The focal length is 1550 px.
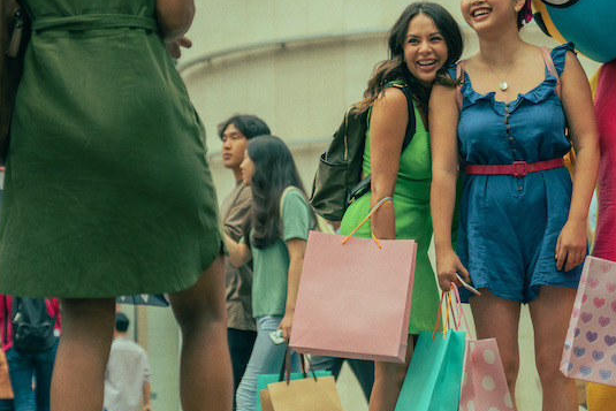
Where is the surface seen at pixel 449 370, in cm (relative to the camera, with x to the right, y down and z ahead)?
(47, 54, 514)

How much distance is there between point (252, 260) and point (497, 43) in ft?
11.0

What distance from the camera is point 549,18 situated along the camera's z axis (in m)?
5.82

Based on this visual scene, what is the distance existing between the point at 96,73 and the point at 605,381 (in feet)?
6.65

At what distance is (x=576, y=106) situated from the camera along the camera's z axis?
515cm

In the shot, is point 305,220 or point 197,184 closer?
point 197,184

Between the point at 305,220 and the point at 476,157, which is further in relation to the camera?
the point at 305,220

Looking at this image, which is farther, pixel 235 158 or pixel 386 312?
pixel 235 158

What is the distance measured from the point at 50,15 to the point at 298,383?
294 centimetres

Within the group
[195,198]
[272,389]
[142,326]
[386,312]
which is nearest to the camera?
[195,198]

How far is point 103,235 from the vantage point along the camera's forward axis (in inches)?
136

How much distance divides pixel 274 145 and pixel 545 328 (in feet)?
10.1

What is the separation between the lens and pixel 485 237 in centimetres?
516

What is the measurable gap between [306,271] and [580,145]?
996 mm

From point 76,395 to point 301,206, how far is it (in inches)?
177

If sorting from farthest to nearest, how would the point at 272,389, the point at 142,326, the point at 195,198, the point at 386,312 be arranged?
the point at 142,326, the point at 272,389, the point at 386,312, the point at 195,198

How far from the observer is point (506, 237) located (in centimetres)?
514

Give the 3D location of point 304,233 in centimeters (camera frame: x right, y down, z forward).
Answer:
(-2, 14, 783)

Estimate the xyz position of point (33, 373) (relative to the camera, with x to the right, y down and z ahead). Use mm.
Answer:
(-1847, 1133, 10403)

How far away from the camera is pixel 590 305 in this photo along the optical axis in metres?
4.72

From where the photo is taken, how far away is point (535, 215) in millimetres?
5140

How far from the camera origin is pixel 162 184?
3.46 metres

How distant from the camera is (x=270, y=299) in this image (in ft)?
26.2
